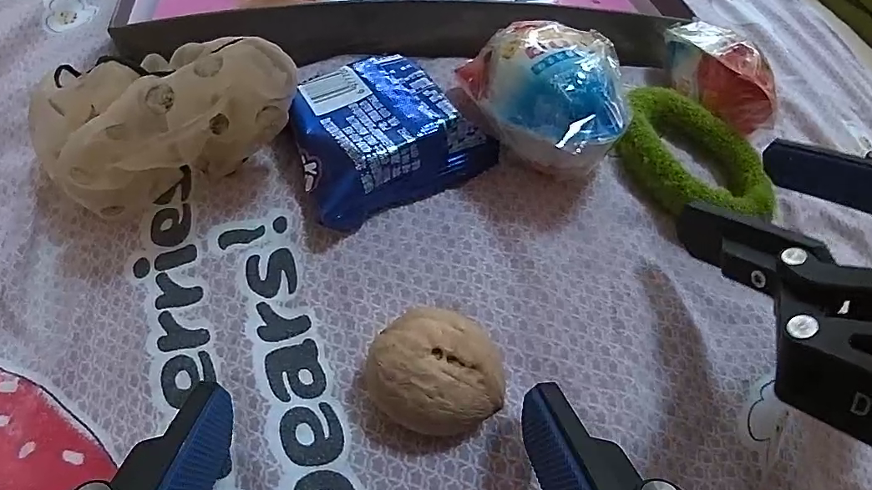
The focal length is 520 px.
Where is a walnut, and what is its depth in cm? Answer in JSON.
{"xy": [435, 373], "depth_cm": 11.5}
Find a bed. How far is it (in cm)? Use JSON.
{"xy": [557, 285], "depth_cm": 15.2}
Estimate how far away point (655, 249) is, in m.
0.164
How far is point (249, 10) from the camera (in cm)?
19.0
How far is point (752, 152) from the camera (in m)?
0.178
